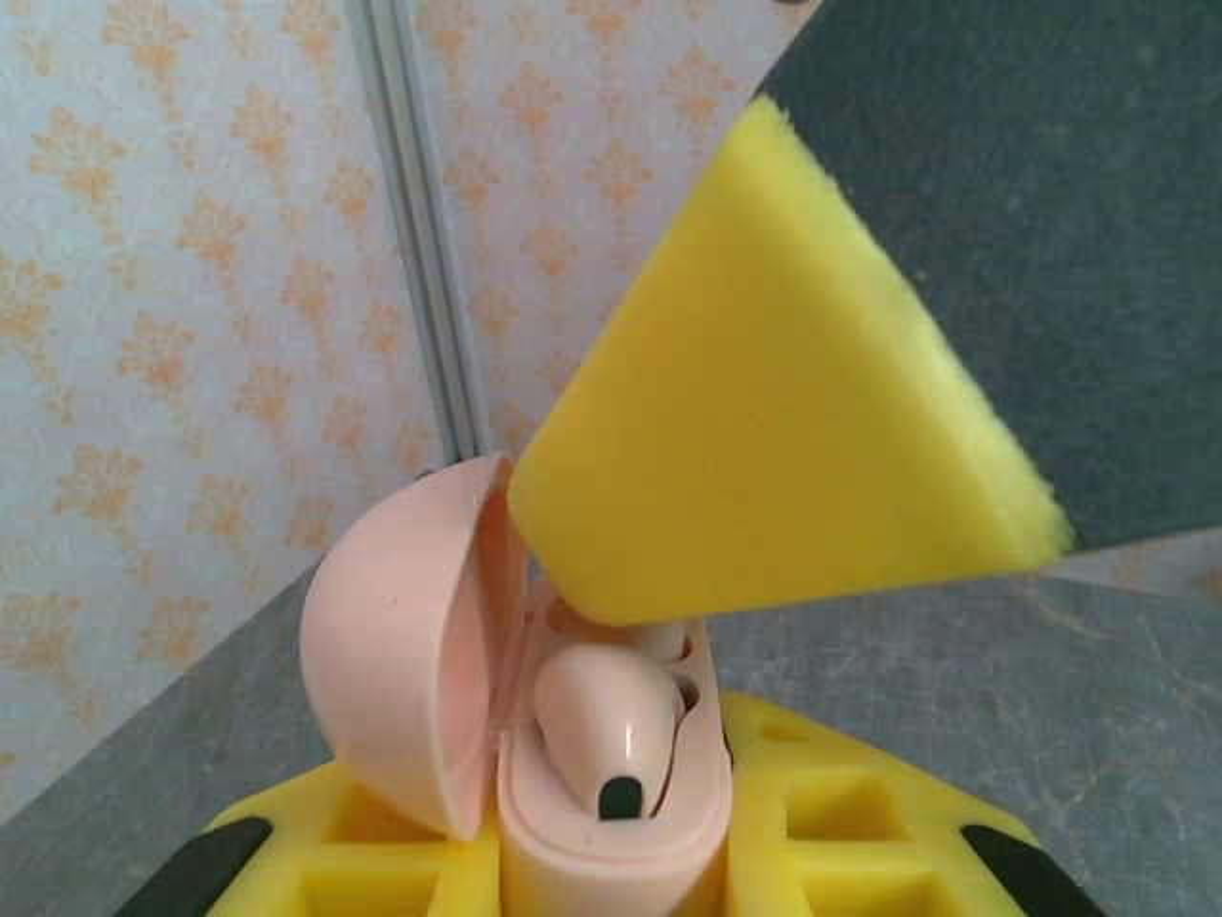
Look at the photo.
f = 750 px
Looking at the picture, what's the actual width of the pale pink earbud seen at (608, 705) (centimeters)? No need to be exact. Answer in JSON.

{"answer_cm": 1}

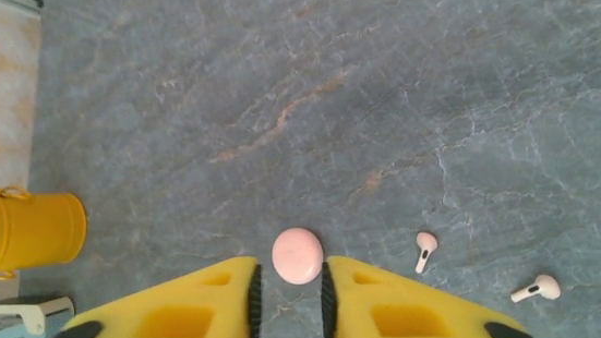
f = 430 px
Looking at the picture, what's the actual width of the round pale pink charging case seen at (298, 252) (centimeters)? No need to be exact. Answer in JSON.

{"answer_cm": 5}

